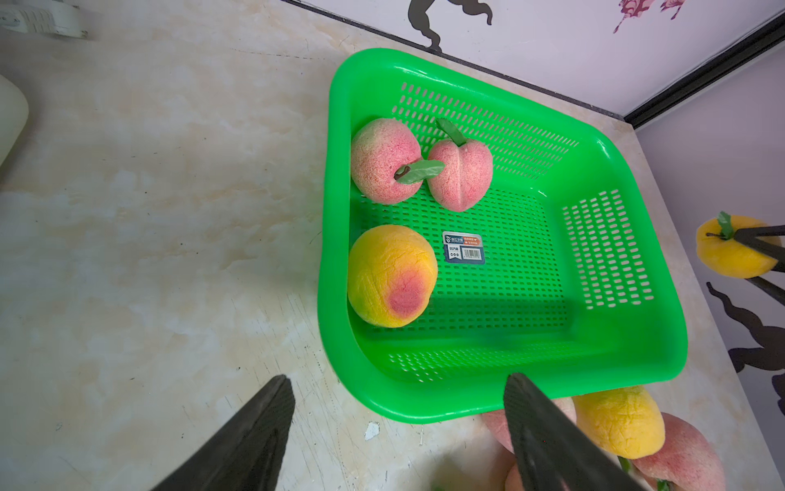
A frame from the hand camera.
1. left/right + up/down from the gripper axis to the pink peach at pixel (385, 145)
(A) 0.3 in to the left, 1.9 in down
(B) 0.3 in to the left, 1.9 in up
B
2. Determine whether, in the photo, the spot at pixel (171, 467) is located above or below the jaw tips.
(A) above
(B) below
B
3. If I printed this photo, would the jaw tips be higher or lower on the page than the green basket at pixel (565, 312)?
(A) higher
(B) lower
B
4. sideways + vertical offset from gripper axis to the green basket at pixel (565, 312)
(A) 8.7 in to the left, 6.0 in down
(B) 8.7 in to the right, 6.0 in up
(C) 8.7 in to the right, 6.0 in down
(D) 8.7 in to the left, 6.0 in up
C
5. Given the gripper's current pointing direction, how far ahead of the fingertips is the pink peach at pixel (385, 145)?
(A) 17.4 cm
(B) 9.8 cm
A
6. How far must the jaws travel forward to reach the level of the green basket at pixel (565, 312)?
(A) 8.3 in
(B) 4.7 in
A
